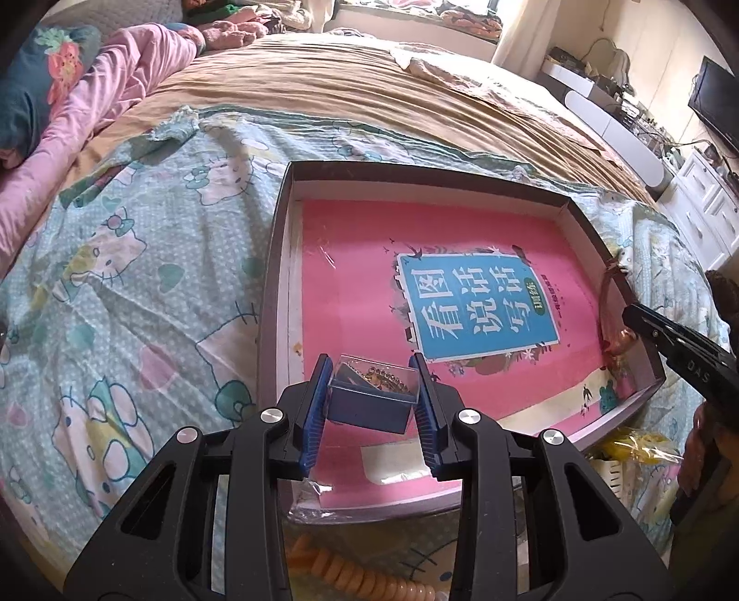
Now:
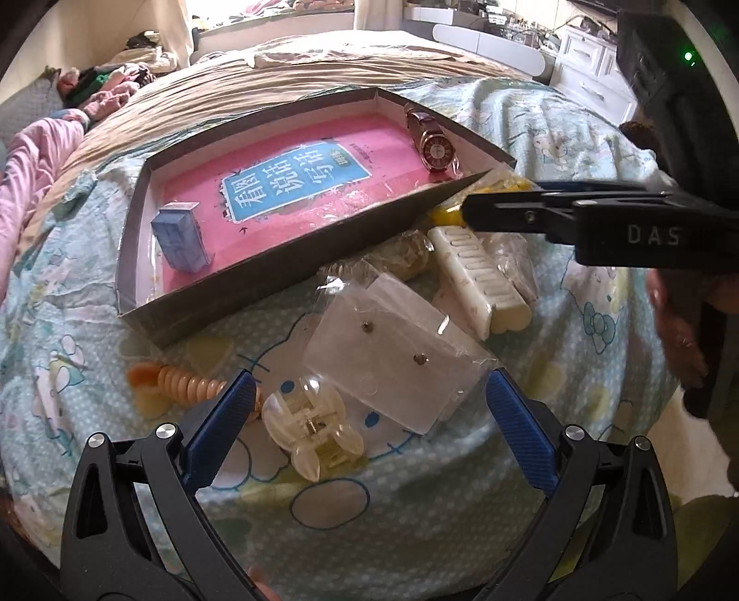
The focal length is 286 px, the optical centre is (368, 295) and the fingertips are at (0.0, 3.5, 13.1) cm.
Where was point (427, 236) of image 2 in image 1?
[597, 468]
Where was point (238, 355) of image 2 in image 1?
[410, 549]
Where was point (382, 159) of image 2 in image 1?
[568, 315]
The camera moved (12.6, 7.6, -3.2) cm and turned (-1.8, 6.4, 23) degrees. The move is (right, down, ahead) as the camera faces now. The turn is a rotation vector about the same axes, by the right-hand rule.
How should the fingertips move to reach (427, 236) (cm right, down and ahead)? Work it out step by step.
Same point in image 1: (597, 468)
Lens distortion: too large to triangulate
Estimated depth ≈ 16.2 cm
Right of the camera ≈ 3.5 cm
Down from the camera ≈ -3.4 cm
From the fingertips = (right, down, depth) - fingertips = (3.5, -3.4, 16.2) - (0.0, 3.5, 13.1) = (3.5, -6.9, 3.1) cm
Would closing now pinch that exact spot? no
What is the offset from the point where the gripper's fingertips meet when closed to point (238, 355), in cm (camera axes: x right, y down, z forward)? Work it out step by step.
Same point in image 1: (410, 549)
Lens distortion: too large to triangulate
Estimated depth ≈ 13.9 cm
Right of the camera ≈ -7.0 cm
Down from the camera ≈ 3.2 cm
From the fingertips = (right, down, depth) - fingertips = (-7.0, 3.2, 13.9) - (0.0, 3.5, 13.1) = (-7.0, -0.3, 0.8) cm
Would closing now pinch that exact spot? no
